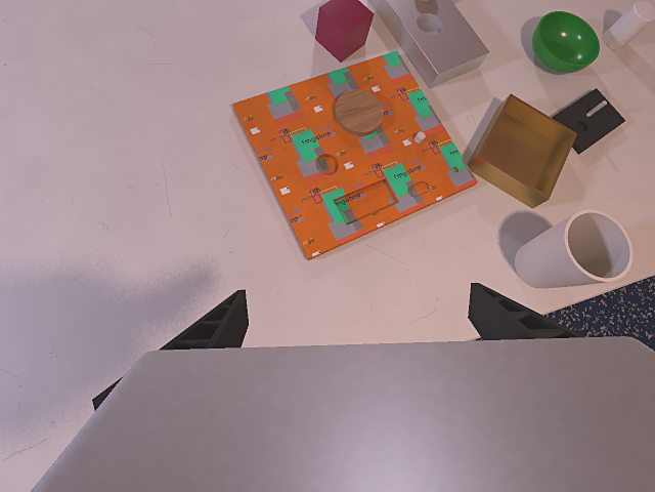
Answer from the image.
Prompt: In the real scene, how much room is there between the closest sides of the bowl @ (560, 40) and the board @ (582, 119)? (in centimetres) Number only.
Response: 2.9

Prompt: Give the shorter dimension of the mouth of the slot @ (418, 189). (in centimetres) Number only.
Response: 1.4

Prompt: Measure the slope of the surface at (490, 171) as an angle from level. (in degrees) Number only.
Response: 89

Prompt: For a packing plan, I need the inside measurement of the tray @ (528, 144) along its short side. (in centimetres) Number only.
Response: 7.9

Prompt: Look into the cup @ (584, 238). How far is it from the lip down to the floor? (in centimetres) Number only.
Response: 7.4

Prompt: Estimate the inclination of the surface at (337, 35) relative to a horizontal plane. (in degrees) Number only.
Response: 90

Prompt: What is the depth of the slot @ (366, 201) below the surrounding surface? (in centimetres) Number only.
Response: 0.8

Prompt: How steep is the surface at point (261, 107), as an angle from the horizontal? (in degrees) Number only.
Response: 0

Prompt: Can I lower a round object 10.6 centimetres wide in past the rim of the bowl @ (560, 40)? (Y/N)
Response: N

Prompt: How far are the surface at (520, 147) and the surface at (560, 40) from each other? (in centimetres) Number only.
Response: 17.9

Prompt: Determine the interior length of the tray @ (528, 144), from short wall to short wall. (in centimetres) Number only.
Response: 8.8

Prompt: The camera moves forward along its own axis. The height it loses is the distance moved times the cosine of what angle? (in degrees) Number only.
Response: 18

